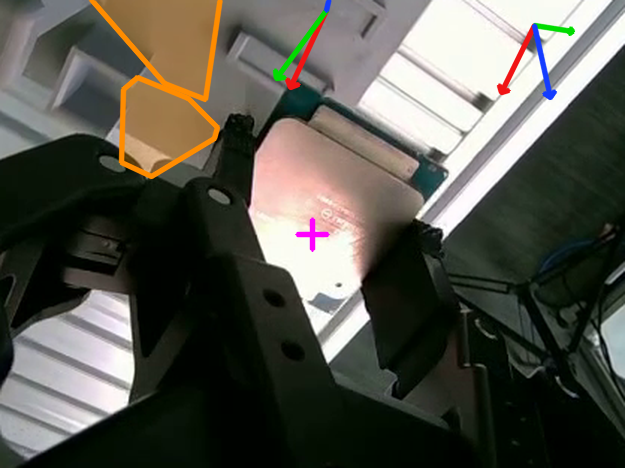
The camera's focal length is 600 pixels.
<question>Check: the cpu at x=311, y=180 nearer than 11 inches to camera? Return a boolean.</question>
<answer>True</answer>
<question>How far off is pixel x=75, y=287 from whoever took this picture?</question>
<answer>The image puts pixel x=75, y=287 at a depth of 4.0 inches.</answer>
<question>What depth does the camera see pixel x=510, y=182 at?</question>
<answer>Looking through the camera, pixel x=510, y=182 is about 52.6 inches away.</answer>
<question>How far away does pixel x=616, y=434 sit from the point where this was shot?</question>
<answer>Relative to the camera, pixel x=616, y=434 sits at a depth of 4.1 inches.</answer>
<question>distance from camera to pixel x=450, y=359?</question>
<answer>In this image, the depth of pixel x=450, y=359 is roughly 4.4 inches.</answer>
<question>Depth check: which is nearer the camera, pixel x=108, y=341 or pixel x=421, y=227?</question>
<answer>Looking at pixel x=108, y=341 and pixel x=421, y=227, the camera sits closer to pixel x=421, y=227.</answer>
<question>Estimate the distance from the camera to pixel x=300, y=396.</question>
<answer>The image puts pixel x=300, y=396 at a depth of 2.8 inches.</answer>
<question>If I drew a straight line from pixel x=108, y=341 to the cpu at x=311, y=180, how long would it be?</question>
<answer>The direct distance between pixel x=108, y=341 and the cpu at x=311, y=180 works out to 13.4 inches.</answer>
